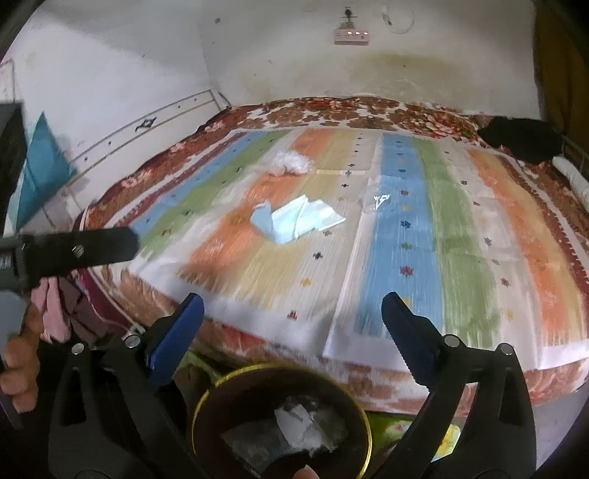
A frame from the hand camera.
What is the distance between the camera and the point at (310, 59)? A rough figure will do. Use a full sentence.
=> From where the picture was taken, the point at (310, 59) is about 100 centimetres away.
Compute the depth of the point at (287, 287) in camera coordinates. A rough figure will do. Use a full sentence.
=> The camera is separated from the point at (287, 287) by 32 centimetres.
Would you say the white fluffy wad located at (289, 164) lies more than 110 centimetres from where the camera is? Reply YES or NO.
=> NO
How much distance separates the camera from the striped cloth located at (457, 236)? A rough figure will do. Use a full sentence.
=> The distance from the camera to the striped cloth located at (457, 236) comes out to 35 centimetres.
